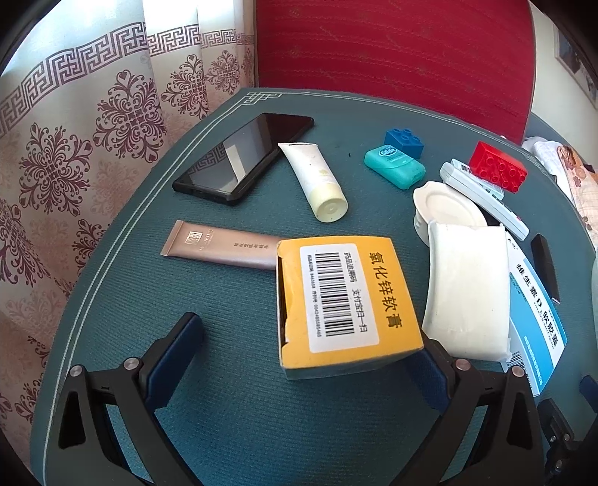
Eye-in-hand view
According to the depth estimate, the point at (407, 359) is eighty-eight millimetres from the camera.
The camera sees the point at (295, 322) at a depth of sixty-three millimetres.
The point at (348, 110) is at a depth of three hundred four millimetres.
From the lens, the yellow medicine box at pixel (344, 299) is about sixty-seven millimetres away.
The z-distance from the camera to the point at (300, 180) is one hundred sixty-five millimetres.
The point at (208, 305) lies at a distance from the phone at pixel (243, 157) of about one hundred thirty-seven millimetres.
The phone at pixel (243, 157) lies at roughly one hundred ninety-four millimetres from the camera.
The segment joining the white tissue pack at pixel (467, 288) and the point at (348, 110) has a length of three hundred sixteen millimetres.
